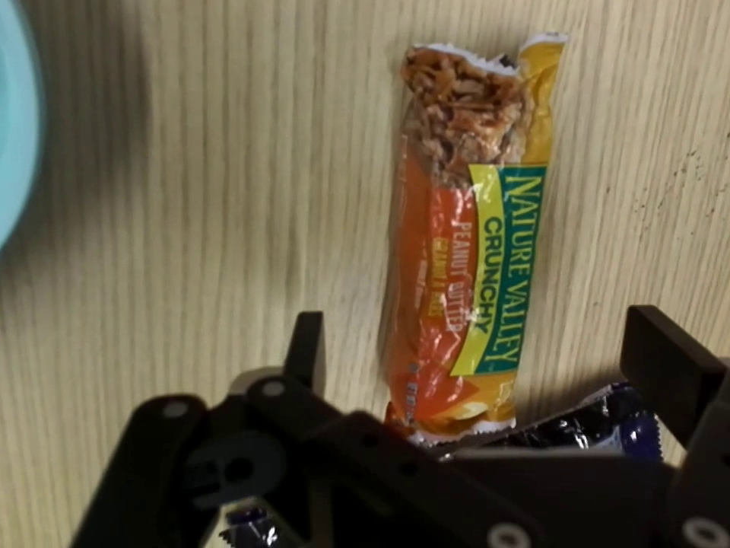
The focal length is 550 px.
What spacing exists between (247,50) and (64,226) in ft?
0.249

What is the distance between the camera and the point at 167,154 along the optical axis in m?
0.165

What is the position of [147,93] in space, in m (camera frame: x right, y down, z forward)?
(-0.062, -0.051, 0.159)

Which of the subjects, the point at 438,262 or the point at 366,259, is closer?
the point at 438,262

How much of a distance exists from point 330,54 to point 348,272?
0.225 ft

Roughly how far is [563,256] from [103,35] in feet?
0.526

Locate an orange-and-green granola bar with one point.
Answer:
(459, 266)

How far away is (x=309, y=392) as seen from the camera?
110 mm

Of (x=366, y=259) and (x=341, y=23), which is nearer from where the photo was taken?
(x=341, y=23)

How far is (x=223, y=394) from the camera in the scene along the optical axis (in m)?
0.194

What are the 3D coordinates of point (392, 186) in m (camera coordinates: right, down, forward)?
(0.009, -0.028, 0.178)

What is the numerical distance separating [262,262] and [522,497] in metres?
0.118

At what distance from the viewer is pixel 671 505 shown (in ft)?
0.238

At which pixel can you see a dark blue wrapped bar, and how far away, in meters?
[578, 422], 0.201 meters

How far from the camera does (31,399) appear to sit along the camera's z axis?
0.184m

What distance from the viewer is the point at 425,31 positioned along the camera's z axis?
0.539ft

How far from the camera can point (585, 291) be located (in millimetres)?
202

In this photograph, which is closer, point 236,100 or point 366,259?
point 236,100

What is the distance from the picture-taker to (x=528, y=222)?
162 millimetres
